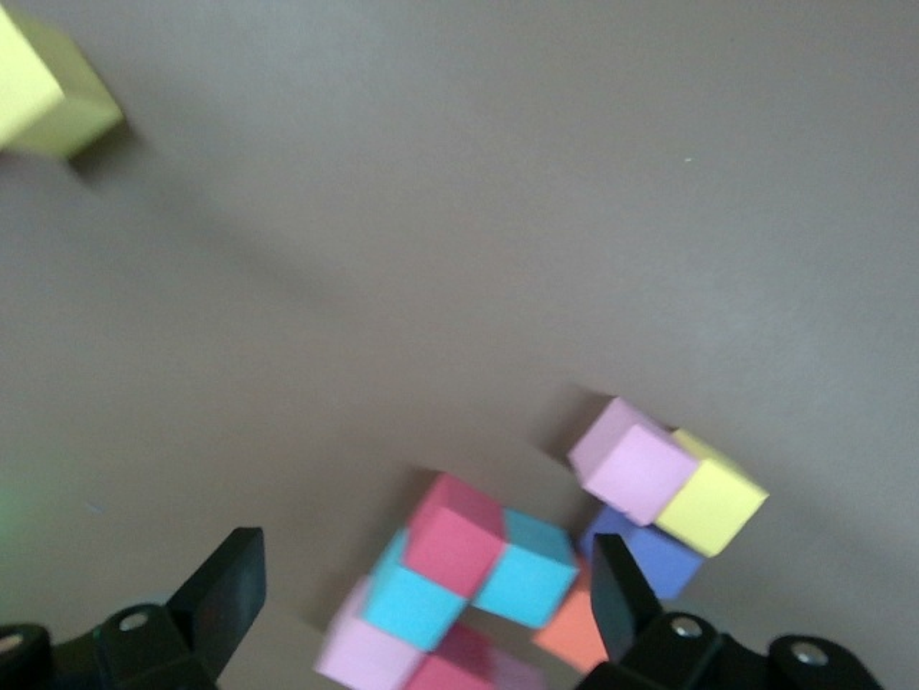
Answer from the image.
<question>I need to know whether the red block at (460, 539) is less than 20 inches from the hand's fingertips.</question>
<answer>Yes</answer>
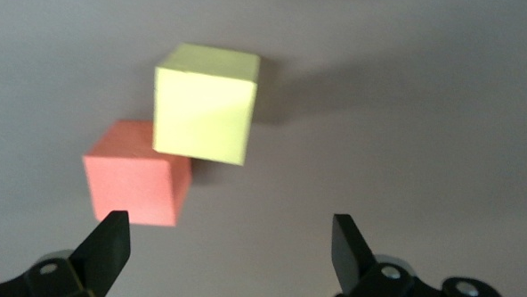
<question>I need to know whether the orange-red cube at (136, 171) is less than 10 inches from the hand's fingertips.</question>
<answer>Yes</answer>
